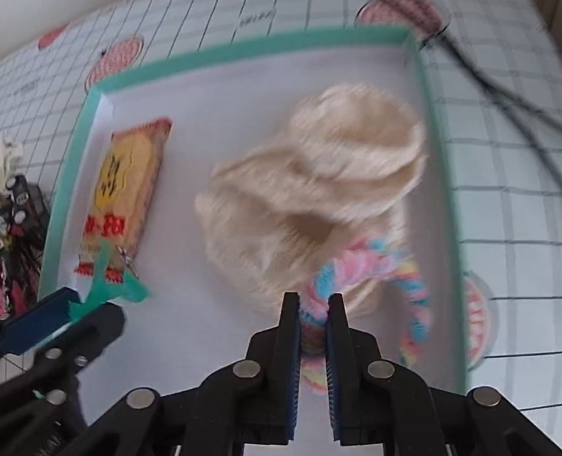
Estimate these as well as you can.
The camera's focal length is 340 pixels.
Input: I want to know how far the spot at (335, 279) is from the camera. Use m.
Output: 0.125 m
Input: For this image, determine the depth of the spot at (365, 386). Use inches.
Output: 2.9 in
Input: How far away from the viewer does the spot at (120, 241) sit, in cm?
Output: 17.1 cm
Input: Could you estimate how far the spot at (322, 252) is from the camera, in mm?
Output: 148 mm
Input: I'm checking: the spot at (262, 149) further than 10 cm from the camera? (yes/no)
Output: yes
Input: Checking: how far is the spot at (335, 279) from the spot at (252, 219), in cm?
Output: 5.3 cm
